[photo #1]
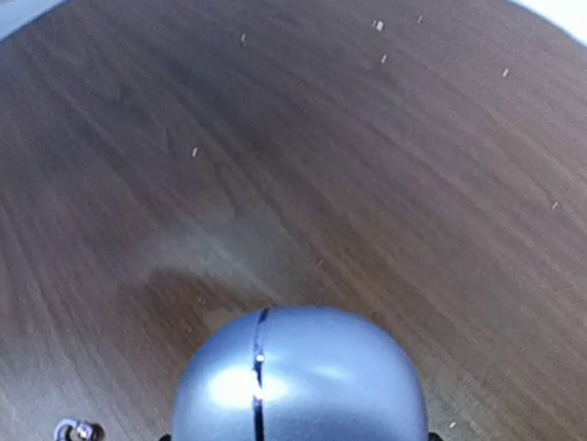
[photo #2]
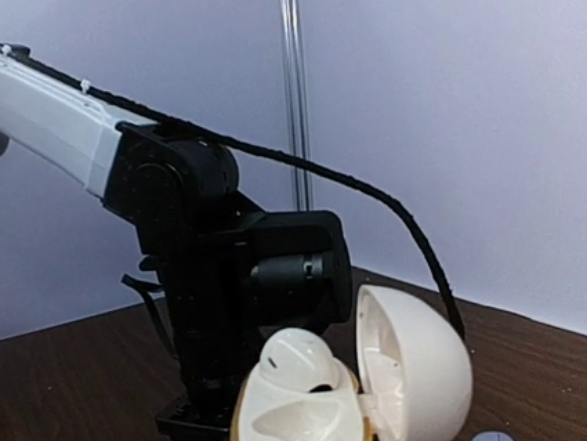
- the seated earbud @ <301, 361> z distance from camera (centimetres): 8.5
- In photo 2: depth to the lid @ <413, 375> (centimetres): 7.8
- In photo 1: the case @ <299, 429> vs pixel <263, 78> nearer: case @ <299, 429>
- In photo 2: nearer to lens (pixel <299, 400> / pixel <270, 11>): pixel <299, 400>
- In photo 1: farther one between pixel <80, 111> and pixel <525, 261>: pixel <80, 111>
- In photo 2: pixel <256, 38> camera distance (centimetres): 93.1
